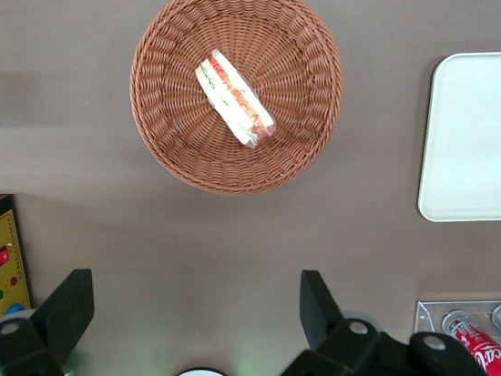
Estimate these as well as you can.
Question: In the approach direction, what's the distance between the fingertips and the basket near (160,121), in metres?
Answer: Approximately 0.382 metres.

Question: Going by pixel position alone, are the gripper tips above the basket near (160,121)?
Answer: No.

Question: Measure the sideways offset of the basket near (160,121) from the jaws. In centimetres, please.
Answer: 8.3 centimetres left.

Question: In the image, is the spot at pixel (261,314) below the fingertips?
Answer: Yes.

